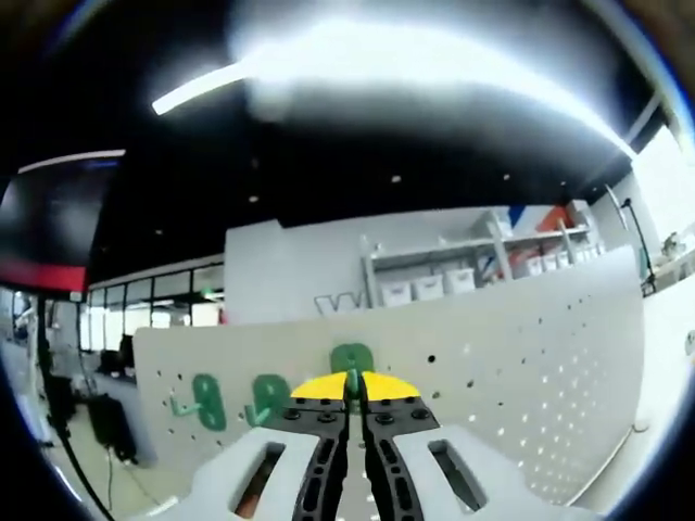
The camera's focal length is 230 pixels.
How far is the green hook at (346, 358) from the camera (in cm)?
12.8
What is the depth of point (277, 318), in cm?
243.6
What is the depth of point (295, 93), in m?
1.341
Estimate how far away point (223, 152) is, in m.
1.693
